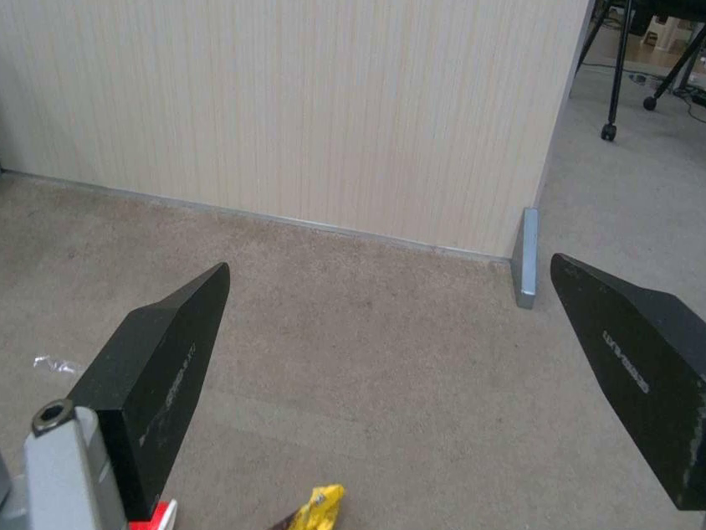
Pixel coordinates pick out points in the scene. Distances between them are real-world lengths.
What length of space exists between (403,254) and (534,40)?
422 millimetres

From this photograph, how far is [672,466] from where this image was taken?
0.086 metres

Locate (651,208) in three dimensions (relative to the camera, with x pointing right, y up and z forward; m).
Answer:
(0.954, 0.137, 1.273)

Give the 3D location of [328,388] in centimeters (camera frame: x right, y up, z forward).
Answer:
(-4.0, -15.1, 66.5)

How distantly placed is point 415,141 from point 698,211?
107.6 cm

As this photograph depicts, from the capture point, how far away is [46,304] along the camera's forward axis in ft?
2.393

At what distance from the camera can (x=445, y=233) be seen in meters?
0.962

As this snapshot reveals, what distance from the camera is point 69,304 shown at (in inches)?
28.95

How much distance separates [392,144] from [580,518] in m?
0.614

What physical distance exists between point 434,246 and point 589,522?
1.773 feet

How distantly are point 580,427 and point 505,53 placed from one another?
1.745 ft

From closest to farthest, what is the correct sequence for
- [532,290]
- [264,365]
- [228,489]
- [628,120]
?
[228,489]
[264,365]
[532,290]
[628,120]

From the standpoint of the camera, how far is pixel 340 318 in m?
0.781

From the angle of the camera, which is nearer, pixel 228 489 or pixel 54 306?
pixel 228 489

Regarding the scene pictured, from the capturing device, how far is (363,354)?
2.368ft

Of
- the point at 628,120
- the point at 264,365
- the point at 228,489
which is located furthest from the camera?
the point at 628,120

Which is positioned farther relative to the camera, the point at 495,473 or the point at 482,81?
the point at 482,81

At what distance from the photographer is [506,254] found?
96.7 centimetres

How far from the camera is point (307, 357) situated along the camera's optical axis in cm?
70.3

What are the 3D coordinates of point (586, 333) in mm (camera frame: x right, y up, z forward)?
(67, -15, 114)

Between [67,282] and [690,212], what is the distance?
5.654ft

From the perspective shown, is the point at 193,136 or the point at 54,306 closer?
the point at 54,306

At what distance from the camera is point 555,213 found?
1176 millimetres
